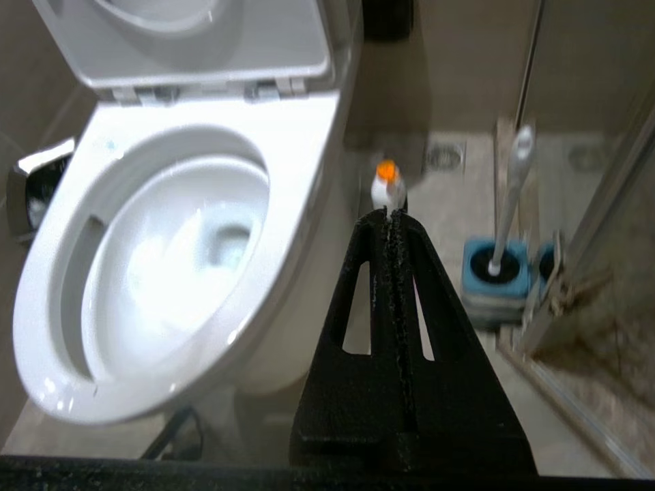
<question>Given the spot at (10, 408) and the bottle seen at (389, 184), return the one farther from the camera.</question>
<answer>The spot at (10, 408).</answer>
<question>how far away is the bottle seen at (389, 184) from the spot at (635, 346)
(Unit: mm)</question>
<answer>About 530 mm.</answer>
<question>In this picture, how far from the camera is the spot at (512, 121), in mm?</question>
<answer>About 999 mm.</answer>
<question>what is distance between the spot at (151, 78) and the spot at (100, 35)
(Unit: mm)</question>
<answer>About 82 mm.</answer>
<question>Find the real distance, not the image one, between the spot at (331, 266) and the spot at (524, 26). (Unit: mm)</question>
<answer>About 589 mm.</answer>
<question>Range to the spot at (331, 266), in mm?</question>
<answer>About 854 mm.</answer>
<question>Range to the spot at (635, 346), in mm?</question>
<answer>About 752 mm.</answer>
